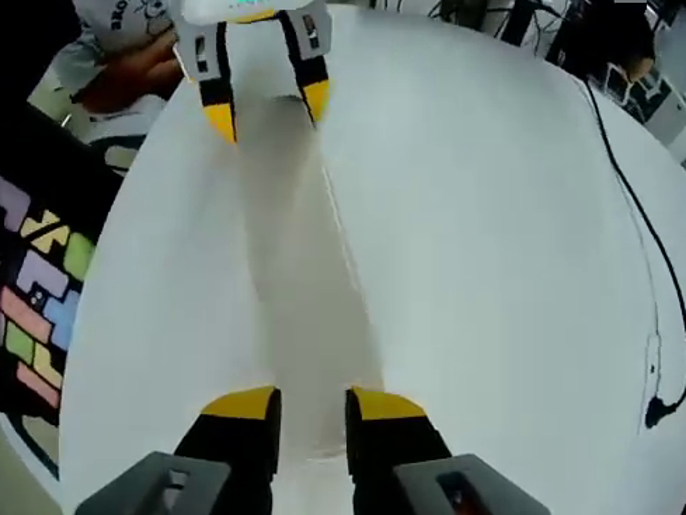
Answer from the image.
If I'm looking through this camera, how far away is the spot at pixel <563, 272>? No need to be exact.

~21 centimeters.

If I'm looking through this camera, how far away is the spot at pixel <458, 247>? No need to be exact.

~21 centimeters.

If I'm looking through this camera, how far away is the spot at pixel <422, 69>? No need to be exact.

~28 centimeters.

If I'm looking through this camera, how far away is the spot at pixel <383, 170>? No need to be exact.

~22 centimeters.

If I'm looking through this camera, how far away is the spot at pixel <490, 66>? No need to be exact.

~30 centimeters.

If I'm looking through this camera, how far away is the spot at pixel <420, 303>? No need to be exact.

~19 centimeters.

